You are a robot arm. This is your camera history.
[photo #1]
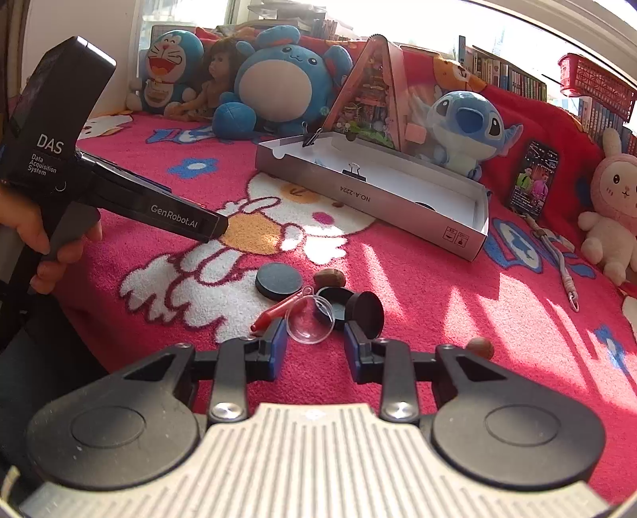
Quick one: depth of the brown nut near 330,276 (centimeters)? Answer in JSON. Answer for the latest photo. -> {"result_cm": 21.0}
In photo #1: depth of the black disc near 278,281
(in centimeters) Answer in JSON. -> {"result_cm": 20.5}
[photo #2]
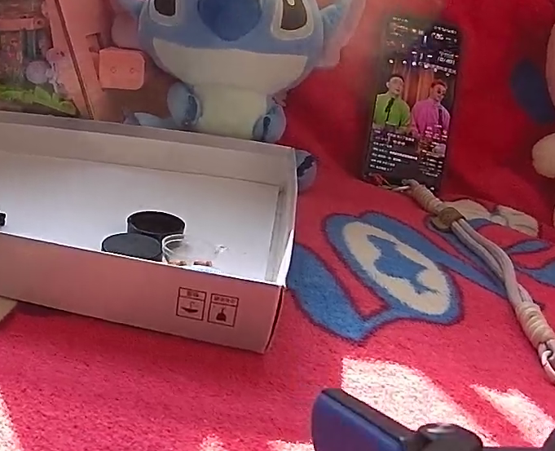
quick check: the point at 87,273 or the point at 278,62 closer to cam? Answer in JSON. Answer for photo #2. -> {"result": "point at 87,273"}
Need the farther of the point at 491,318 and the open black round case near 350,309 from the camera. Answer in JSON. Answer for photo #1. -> {"result": "point at 491,318"}
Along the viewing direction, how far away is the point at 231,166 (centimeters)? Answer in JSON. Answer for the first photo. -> {"result_cm": 38.3}
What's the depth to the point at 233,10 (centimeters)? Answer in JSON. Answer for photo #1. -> {"result_cm": 75.1}
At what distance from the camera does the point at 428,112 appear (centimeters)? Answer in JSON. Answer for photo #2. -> {"result_cm": 53.8}
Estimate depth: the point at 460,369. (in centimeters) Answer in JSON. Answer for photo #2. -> {"result_cm": 27.9}
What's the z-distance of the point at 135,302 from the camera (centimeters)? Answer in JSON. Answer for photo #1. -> {"result_cm": 17.2}
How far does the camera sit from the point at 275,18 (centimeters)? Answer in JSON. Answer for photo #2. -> {"result_cm": 43.8}
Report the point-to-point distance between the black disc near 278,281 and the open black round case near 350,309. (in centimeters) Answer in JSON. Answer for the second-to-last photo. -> {"result_cm": 5.8}
